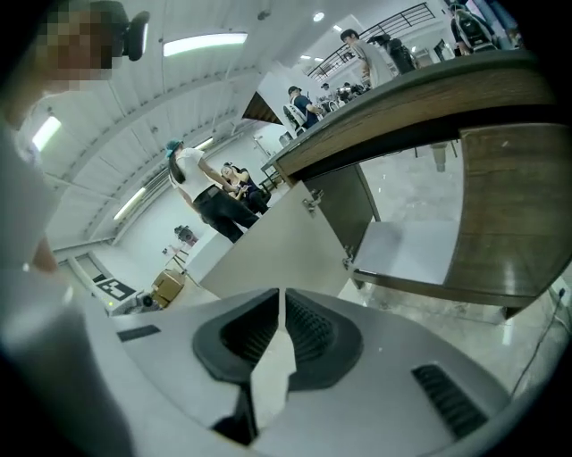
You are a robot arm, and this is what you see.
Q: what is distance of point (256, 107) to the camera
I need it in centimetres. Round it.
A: 334 centimetres
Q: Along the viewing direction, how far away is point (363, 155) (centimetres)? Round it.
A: 21 centimetres
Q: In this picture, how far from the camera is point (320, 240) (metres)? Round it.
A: 0.42 metres
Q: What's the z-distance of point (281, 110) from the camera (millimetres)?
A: 2734 millimetres
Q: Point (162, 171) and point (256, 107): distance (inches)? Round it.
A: 134 inches
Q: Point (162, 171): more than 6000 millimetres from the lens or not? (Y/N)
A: N
